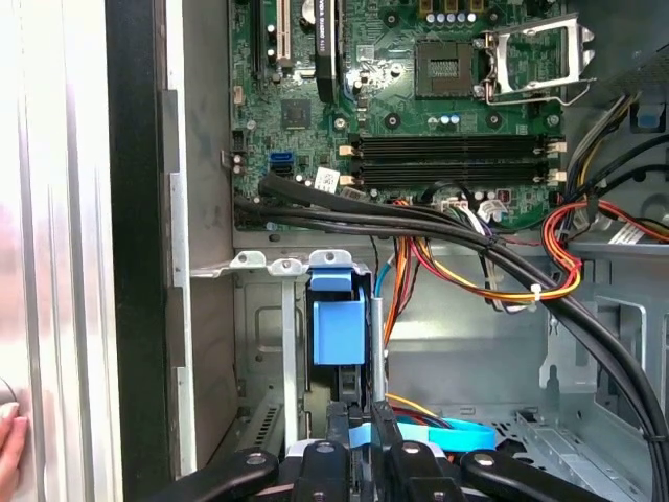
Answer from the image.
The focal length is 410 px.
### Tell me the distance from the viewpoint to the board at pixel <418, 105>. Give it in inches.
12.1

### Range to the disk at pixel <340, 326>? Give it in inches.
6.8

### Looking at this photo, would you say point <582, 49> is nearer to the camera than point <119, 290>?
no

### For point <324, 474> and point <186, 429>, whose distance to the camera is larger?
point <186, 429>

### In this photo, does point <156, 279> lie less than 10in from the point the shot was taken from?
yes

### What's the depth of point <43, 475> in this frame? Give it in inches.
13.4

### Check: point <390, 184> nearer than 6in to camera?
no

